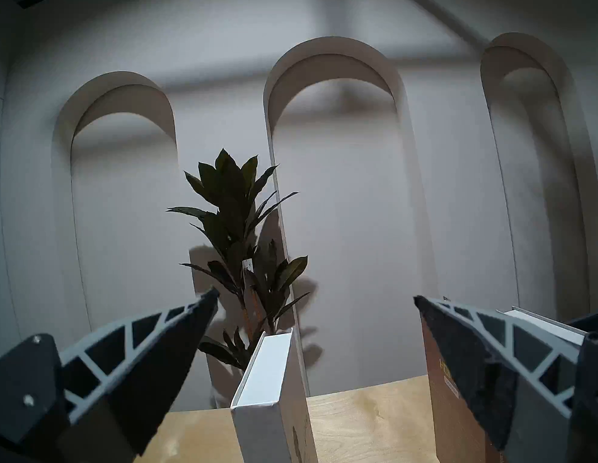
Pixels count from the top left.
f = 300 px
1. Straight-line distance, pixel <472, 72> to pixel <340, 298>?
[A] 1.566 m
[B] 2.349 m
[A]
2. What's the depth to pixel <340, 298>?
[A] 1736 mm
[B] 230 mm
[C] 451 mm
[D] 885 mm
[A]
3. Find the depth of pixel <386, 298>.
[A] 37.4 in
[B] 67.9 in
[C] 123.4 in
[B]
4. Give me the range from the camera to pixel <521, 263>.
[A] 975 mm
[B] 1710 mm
[B]
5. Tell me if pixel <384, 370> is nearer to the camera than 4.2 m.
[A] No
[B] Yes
[B]
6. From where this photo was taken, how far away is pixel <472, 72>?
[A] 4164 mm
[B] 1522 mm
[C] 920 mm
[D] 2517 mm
[B]
